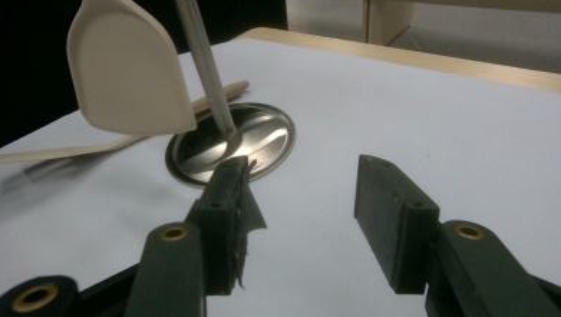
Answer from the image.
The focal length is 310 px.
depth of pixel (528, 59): 150.9 cm.
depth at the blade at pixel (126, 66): 24.2 cm.
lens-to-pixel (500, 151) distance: 28.5 cm.
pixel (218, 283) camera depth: 7.6 cm.
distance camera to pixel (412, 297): 20.2 cm.
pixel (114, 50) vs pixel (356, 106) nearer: Pixel (114, 50).
